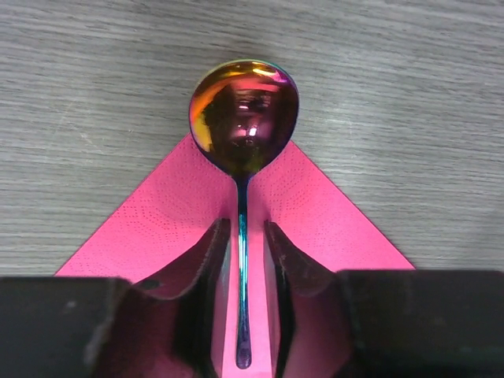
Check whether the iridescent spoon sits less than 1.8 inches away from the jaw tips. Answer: No.
